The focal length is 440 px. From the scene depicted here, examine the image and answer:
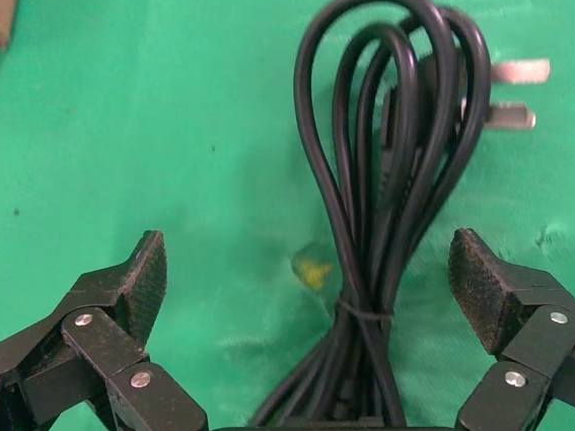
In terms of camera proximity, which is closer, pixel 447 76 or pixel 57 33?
pixel 447 76

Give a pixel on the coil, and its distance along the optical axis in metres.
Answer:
(382, 206), 0.136 metres

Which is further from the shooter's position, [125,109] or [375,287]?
[125,109]

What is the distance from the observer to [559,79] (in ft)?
0.491

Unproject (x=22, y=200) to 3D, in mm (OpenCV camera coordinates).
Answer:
(-118, -7, 194)

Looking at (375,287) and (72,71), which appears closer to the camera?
(375,287)

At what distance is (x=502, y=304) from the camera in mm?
118

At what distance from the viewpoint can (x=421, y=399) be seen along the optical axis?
0.526 feet

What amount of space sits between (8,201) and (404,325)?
0.178 metres

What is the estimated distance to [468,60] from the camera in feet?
0.417

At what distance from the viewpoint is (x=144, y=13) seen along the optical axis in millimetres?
180

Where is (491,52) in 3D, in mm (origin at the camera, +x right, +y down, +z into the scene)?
(71, -57, 154)

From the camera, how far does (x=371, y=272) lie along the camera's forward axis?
0.142m

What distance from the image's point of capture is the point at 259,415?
0.159 meters

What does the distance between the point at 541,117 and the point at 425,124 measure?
50mm

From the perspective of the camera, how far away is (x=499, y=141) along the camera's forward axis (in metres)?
0.154

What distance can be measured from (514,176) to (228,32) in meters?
0.119

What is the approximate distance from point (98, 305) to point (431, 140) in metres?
0.101
